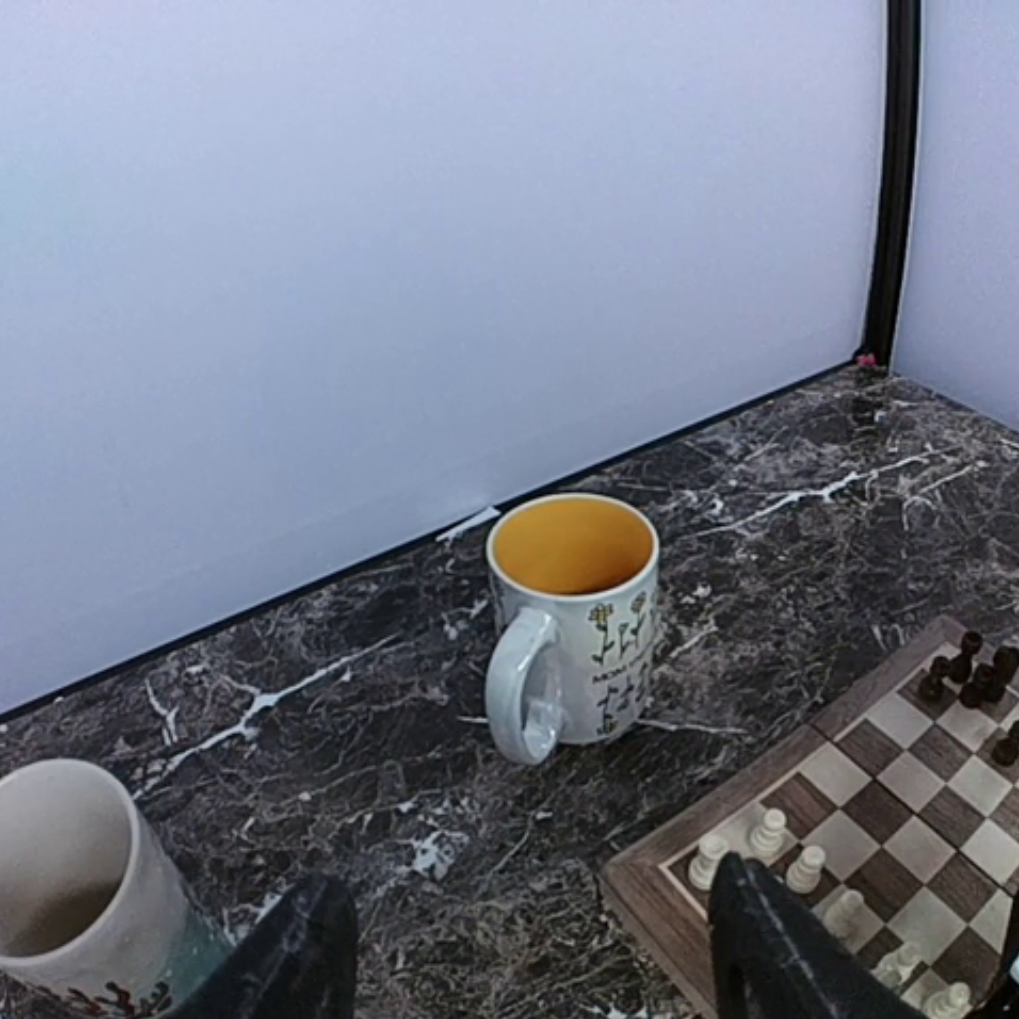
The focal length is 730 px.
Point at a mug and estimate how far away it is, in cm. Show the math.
Location: (570, 555)
Endpoints: (572, 495), (572, 742)
Apparent size = 742 - 495 = 247 px
Actual size ≈ 13.8 cm
Depth = focal length × actual size / apparent size = 730 × 13.8 / 247 = 40.8 cm
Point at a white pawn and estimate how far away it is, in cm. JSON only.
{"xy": [813, 862], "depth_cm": 28.0}
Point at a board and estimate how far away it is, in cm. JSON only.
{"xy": [887, 783], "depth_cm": 33.1}
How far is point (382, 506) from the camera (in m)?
0.574
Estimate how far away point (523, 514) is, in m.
0.398
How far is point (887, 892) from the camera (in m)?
0.282
